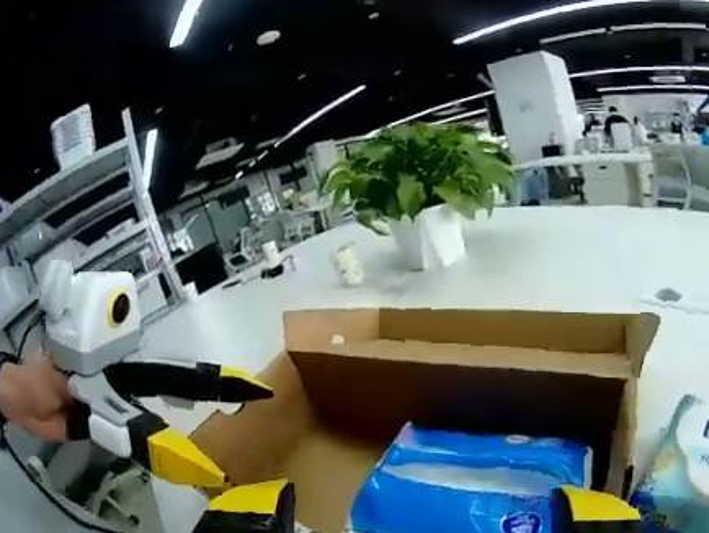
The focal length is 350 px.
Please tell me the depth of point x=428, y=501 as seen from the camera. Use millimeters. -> ~147 mm
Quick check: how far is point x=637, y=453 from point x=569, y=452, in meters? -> ~0.088 m
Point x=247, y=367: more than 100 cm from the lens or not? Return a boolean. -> false
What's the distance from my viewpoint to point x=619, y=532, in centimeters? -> ~4.5 cm
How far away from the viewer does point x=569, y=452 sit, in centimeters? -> ~14.0 cm
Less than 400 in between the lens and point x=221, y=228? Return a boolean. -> true
